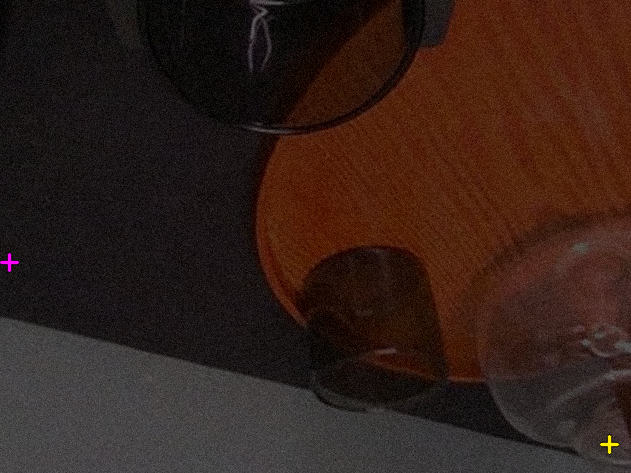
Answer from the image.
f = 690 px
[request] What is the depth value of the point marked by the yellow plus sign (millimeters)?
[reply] 323
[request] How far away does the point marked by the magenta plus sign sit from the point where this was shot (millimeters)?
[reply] 330
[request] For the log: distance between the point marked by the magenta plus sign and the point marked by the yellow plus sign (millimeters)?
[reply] 300
